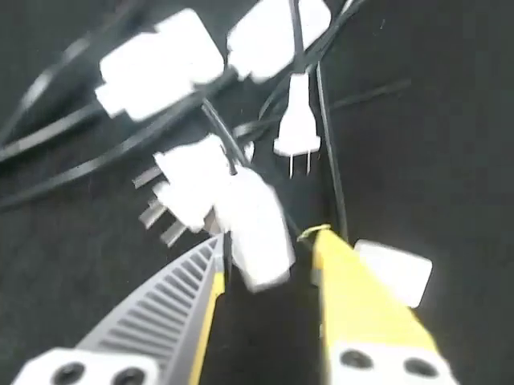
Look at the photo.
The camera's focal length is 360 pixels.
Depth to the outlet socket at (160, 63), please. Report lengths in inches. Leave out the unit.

6.5

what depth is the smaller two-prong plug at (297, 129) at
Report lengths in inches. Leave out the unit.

7.5

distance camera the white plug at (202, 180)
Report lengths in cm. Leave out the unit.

17.8

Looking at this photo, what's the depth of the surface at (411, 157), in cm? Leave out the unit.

23.9

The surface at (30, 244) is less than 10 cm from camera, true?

nope

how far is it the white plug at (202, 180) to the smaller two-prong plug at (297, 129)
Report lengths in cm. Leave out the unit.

5.7

